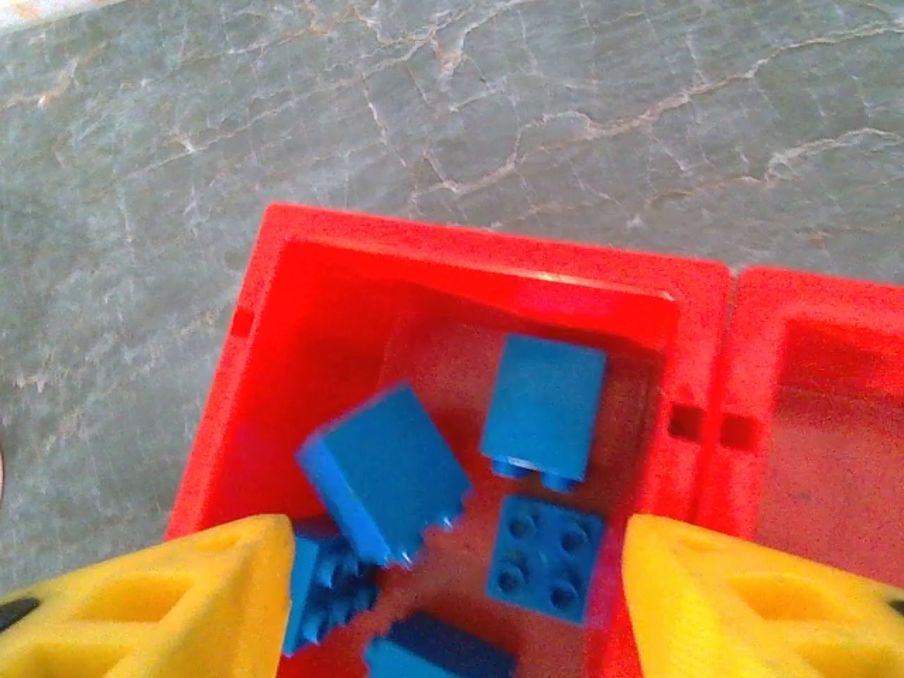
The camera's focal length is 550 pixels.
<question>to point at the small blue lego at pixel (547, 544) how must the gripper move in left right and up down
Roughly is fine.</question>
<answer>27 mm to the right and 58 mm down</answer>
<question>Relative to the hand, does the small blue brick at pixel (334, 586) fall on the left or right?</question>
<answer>left</answer>
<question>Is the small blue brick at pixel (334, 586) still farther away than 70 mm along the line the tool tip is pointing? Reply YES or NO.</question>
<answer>NO</answer>
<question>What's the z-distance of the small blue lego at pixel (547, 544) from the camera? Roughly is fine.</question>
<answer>167 mm</answer>
